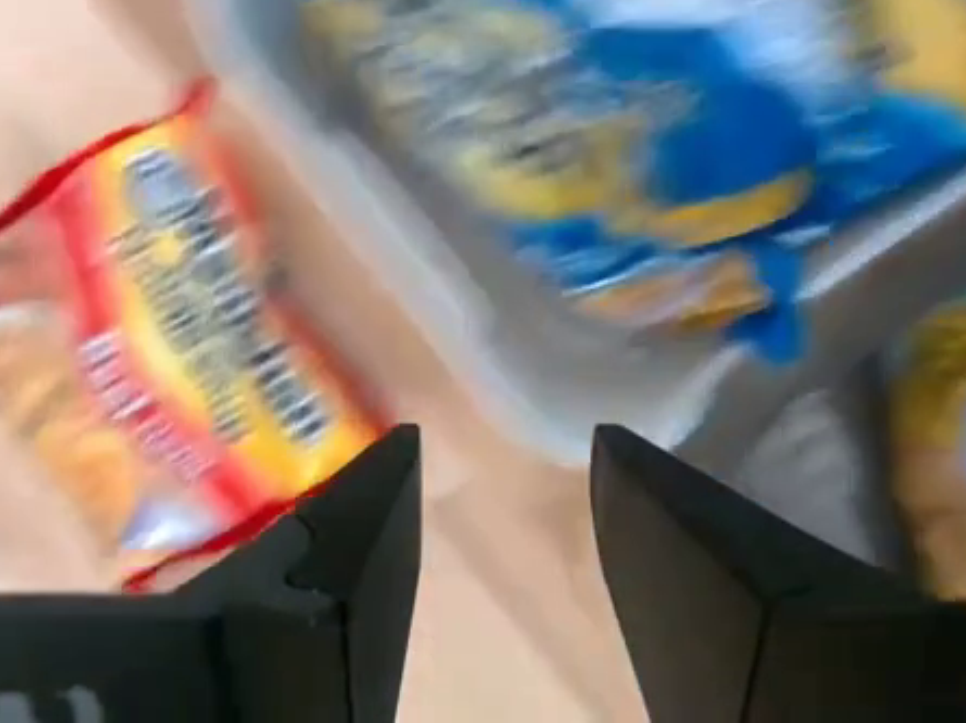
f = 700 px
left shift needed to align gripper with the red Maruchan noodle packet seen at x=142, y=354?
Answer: yep
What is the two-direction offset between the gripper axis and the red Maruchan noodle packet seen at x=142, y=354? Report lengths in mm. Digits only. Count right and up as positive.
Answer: (-98, -22)
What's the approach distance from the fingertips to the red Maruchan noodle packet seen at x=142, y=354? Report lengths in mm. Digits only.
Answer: 97
